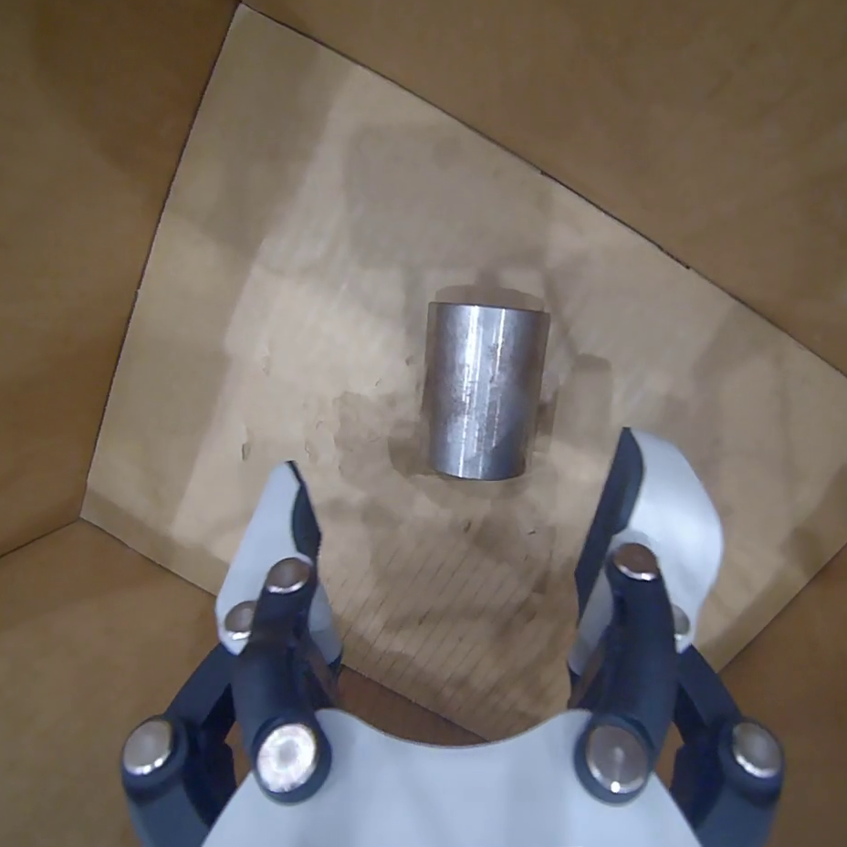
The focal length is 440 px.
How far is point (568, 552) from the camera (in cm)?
18.1
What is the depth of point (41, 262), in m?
0.122
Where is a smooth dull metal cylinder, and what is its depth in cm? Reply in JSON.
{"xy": [486, 379], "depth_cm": 13.2}
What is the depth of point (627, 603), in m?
0.072
